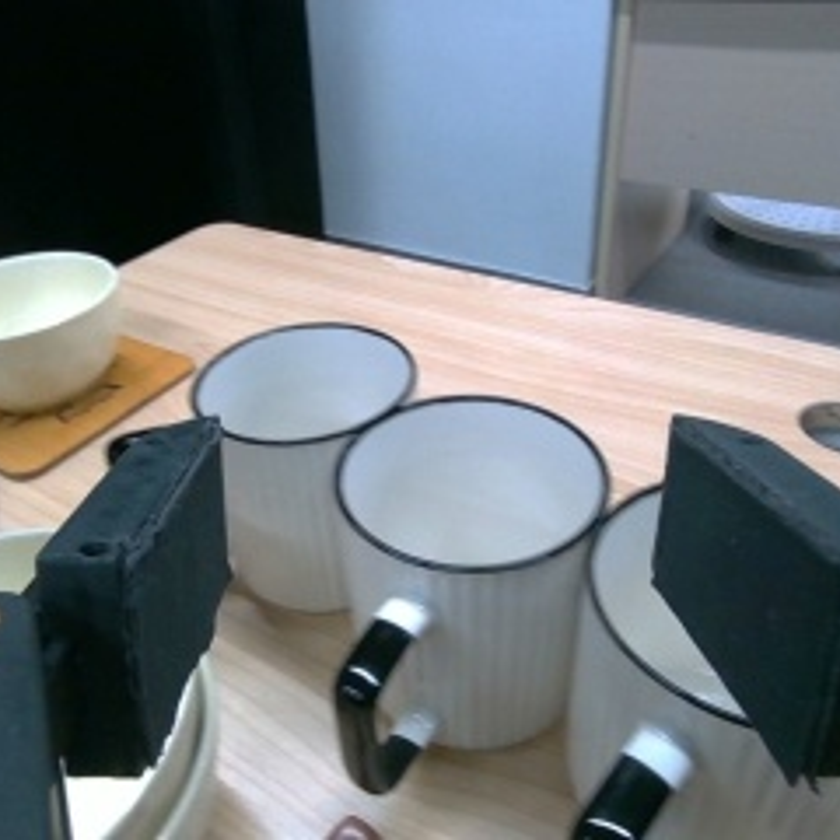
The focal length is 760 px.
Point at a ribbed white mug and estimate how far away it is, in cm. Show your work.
Position in the image: (470, 481)
Opposite edges: (468, 748), (473, 398)
Span in the image = √((473 − 468)² + (748 − 398)²) = 350 px
Actual span ≈ 12.1 cm
Distance = focal length × actual span ÷ span in the image = 760 × 12.1 ÷ 350 = 26.3 cm
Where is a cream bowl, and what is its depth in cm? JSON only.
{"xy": [12, 302], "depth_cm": 50.2}
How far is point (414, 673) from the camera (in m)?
0.242
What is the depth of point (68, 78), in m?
1.372
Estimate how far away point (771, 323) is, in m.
1.625
